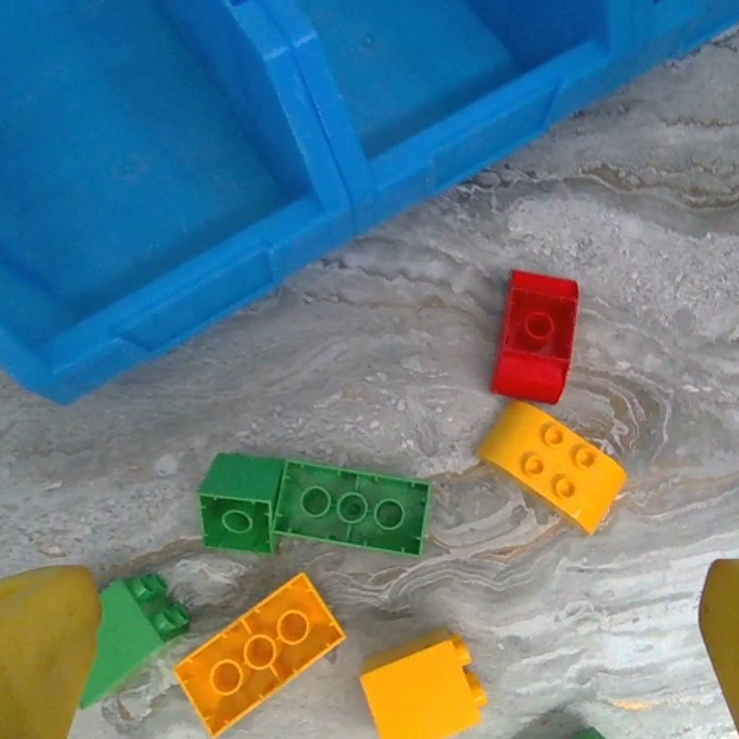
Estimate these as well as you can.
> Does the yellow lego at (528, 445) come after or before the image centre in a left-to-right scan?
after
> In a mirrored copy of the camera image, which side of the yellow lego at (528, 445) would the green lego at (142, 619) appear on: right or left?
right
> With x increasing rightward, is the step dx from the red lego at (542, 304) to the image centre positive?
no
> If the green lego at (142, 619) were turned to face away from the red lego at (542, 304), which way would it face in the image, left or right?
left
